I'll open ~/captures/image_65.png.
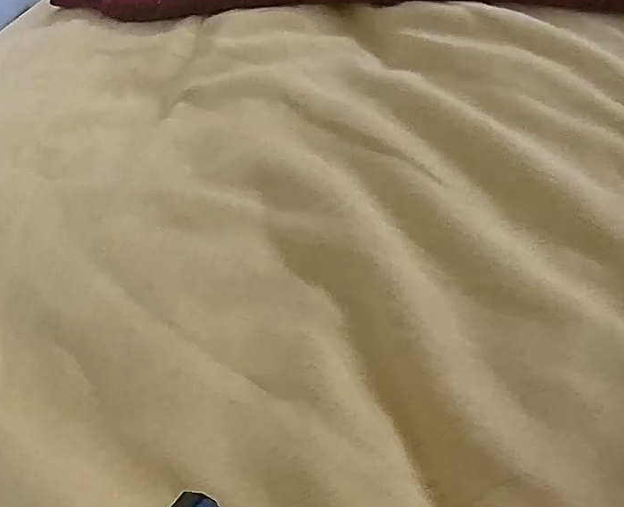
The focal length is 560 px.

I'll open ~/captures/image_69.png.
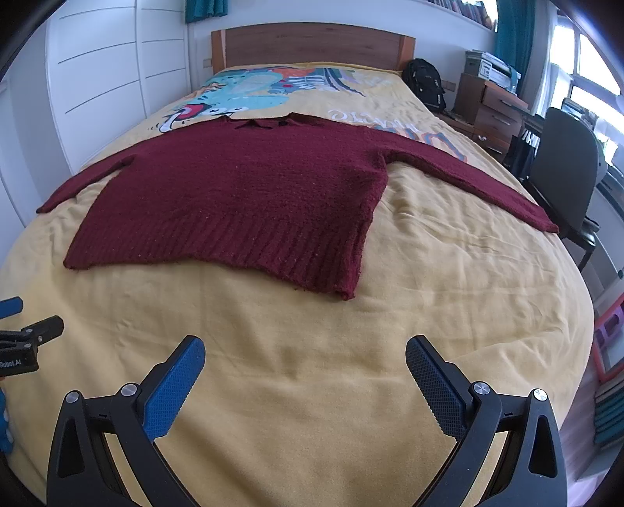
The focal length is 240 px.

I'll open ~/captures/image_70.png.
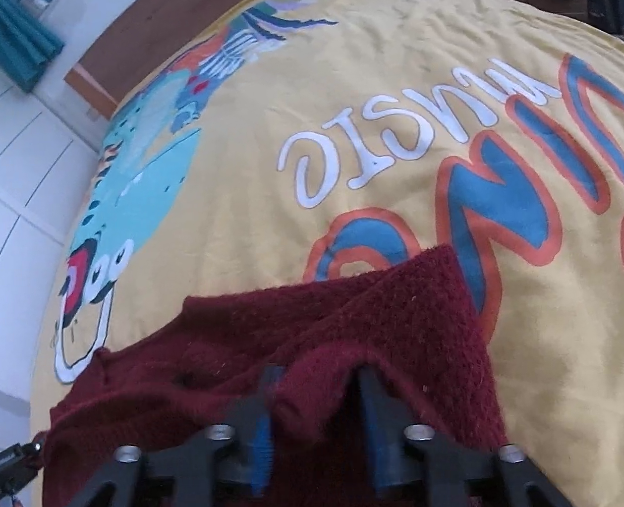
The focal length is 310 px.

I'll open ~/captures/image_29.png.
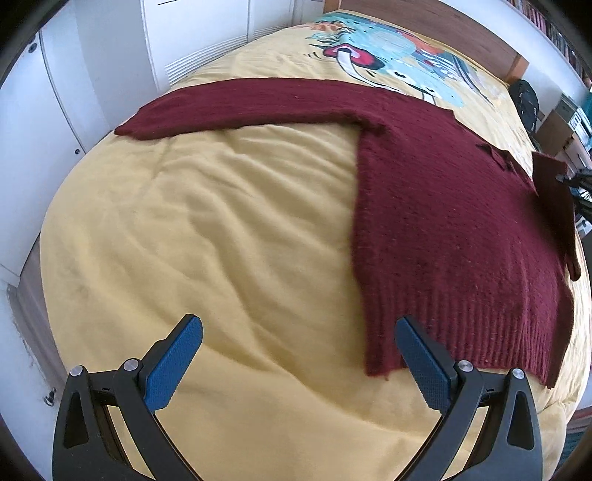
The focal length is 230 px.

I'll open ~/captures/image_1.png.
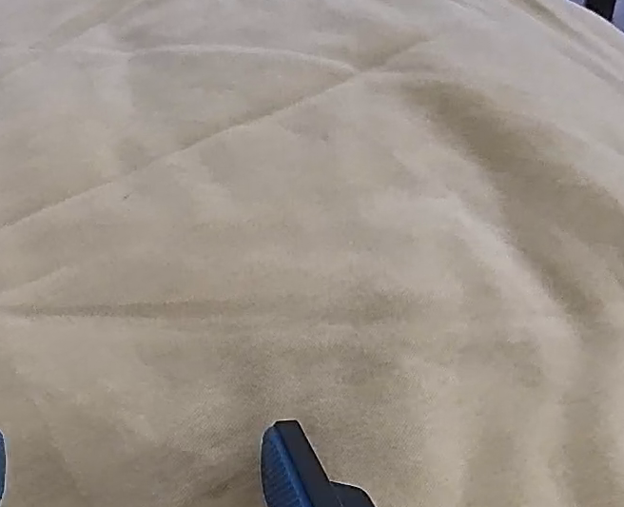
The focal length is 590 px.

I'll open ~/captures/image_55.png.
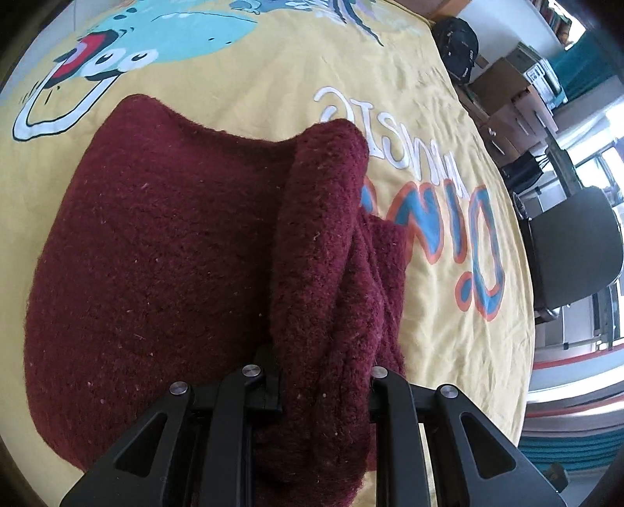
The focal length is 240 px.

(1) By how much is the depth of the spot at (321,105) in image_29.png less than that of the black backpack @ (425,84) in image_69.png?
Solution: 90.7 cm.
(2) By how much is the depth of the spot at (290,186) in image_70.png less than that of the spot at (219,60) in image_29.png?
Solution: 13.8 cm.
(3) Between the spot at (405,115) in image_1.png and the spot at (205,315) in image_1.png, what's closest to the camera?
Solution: The spot at (205,315) in image_1.png.
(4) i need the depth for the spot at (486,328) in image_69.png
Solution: About 18.3 cm.
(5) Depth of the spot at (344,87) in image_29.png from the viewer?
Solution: About 30.9 cm.
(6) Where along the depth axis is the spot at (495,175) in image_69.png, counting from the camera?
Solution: About 42.6 cm.
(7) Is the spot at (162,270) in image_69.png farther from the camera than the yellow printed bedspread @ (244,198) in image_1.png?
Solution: Yes.
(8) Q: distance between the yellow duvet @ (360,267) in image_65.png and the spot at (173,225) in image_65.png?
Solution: About 7.7 cm.
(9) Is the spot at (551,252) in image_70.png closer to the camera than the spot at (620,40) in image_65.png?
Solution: Yes.
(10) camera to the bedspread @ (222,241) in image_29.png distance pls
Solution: About 19.4 cm.
